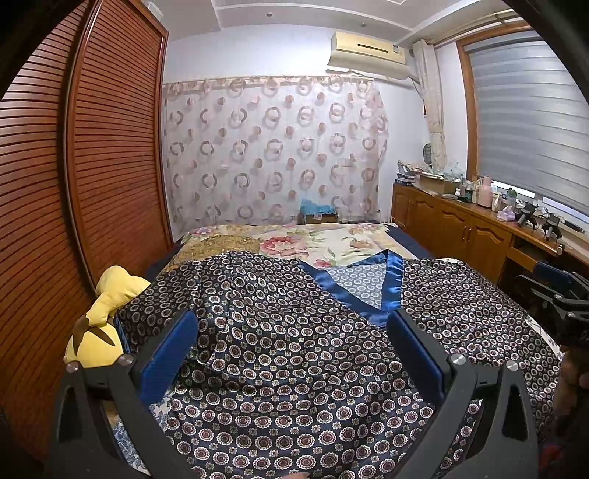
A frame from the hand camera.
### What depth would a depth sensor at the camera report for the floral cover at [317, 240] (meters)? Round it. Answer in JSON.
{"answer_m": 1.35}

### Give a pixel on a wooden cabinet, and its distance along the optical axis in meters. Answer in JSON.
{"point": [479, 228], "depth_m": 1.13}

